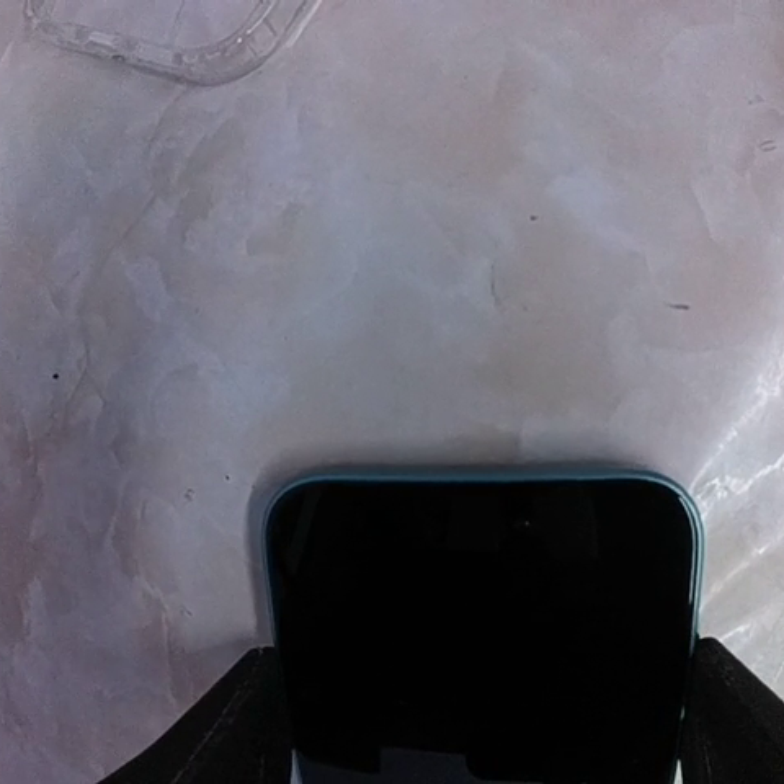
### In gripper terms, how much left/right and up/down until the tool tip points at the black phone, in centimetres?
0.2 centimeters right, 1.3 centimeters up.

